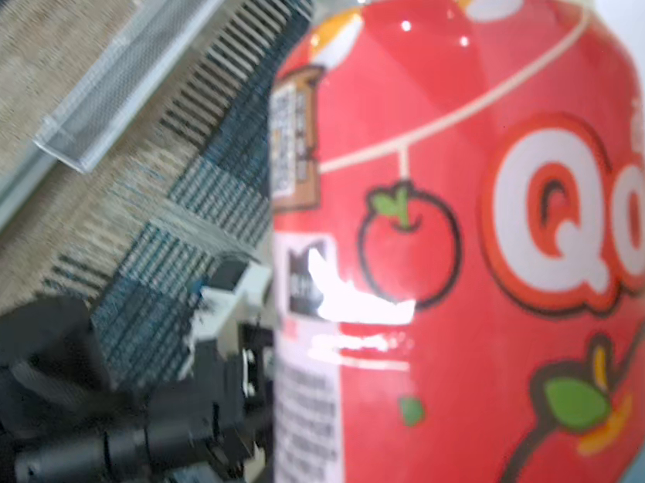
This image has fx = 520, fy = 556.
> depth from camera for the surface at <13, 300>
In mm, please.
759 mm
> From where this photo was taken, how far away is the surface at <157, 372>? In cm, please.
83.8 cm
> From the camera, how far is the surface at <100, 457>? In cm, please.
40.0 cm
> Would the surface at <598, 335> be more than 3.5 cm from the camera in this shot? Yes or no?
Yes
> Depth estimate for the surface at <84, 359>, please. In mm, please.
384 mm
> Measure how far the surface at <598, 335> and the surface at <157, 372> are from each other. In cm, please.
82.9 cm
